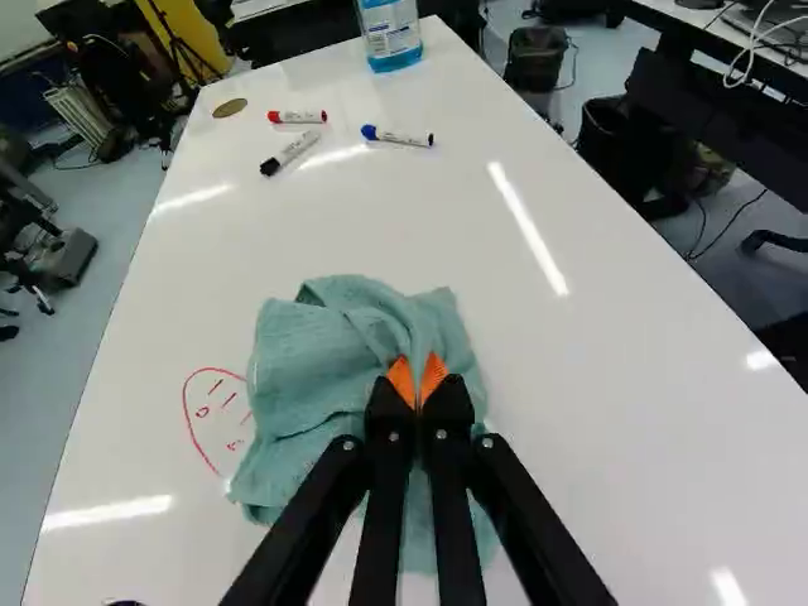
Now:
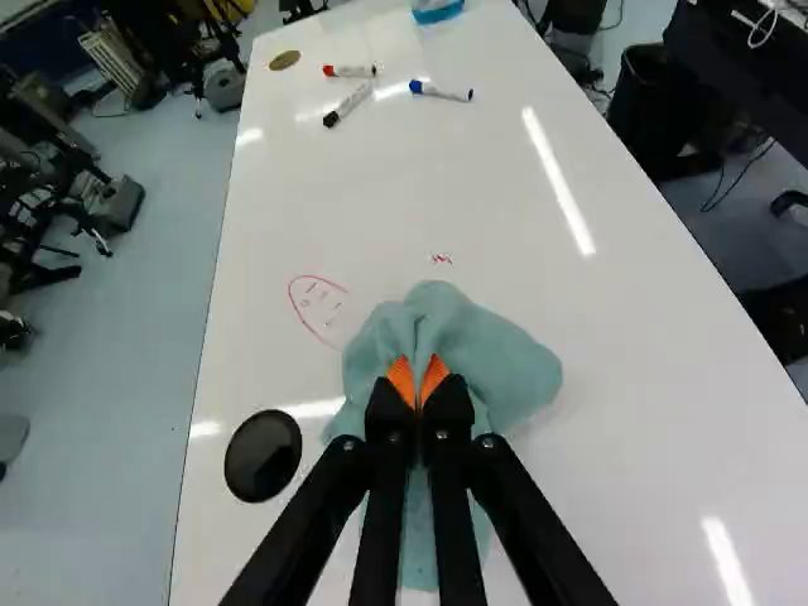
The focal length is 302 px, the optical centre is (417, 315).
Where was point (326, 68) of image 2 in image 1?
[271, 114]
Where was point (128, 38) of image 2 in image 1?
[96, 94]
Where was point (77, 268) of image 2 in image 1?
[14, 328]
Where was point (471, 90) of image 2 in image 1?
[431, 135]
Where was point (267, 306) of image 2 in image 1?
[147, 420]
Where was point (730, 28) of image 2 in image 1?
[700, 71]
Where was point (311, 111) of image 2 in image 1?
[250, 160]
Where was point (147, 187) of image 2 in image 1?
[100, 240]
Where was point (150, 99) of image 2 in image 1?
[117, 152]
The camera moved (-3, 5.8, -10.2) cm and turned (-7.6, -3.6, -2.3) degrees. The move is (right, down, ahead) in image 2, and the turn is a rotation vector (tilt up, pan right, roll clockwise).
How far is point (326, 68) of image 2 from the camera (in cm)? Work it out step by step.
Match in image 1: (271, 114)
Lens distortion: small
Without the rotation = (271, 114) rotated by (7.6, 3.6, 2.3) degrees = (289, 51)
Disparity in x = 289 − 326 = -37 px
Pixels from centre = 289 − 417 = -128 px
Depth = (focal length × move right − pixels from centre × move ahead) / disparity = (302 × (-3) − (-128) × (-10.2)) / (-37) = (-906 − 1305.6) / (-37) = -2211.6 / (-37) = 59.8 cm
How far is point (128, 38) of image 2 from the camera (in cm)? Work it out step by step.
Match in image 1: (96, 94)
Lens distortion: too large to triangulate
Depth ≈ 243.5 cm
